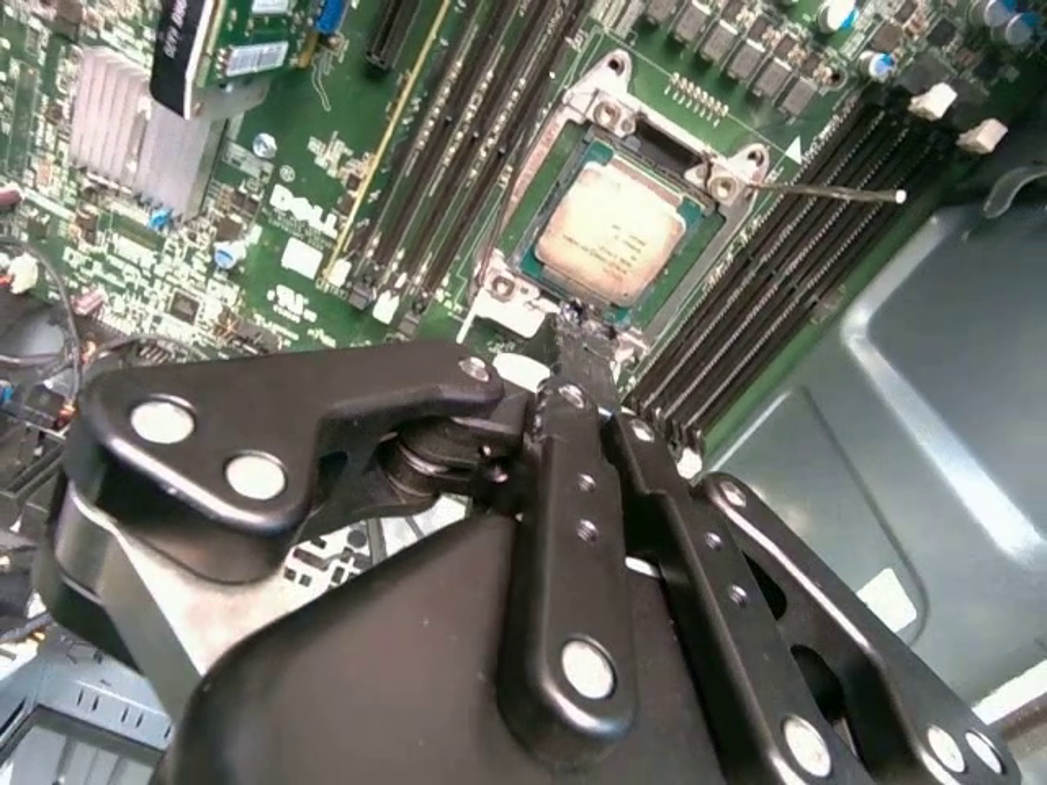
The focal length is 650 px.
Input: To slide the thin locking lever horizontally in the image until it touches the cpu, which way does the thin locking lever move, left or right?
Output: left
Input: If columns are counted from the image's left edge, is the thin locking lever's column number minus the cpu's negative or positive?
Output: positive
